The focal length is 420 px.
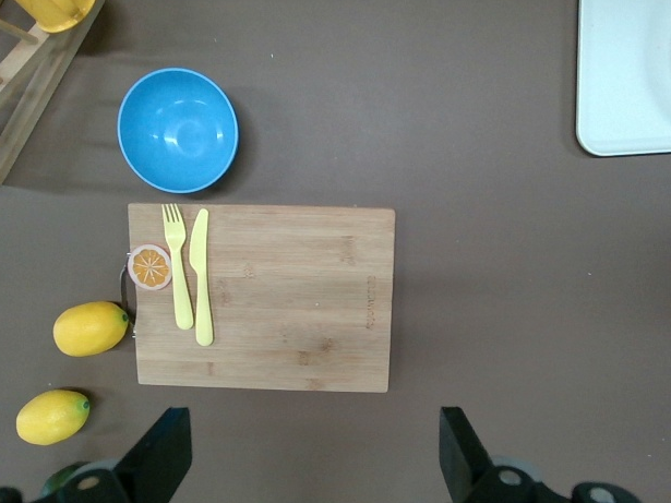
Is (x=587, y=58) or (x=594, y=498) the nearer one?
(x=594, y=498)

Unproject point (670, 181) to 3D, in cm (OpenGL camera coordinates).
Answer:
(41.0, 8.5, -50.7)

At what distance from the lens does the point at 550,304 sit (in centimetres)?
53.3

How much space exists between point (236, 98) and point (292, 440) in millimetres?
449

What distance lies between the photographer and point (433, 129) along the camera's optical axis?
50.9cm

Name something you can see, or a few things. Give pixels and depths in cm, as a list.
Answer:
- cutting board (285, 296): 53.1 cm

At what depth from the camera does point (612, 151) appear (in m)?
0.501

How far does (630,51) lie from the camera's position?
1.599 feet

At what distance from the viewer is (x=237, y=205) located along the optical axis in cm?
52.0

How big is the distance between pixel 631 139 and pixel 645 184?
60 millimetres

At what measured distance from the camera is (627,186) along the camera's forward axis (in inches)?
20.05

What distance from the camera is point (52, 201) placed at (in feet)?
1.769

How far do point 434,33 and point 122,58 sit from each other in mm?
374

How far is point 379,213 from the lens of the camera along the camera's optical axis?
1.676ft

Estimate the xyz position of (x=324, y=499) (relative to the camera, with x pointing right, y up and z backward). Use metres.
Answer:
(-0.015, -0.346, -0.582)

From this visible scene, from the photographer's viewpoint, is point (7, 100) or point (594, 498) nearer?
point (594, 498)

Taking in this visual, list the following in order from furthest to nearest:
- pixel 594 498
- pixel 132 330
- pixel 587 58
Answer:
pixel 132 330
pixel 587 58
pixel 594 498

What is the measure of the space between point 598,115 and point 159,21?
534 millimetres
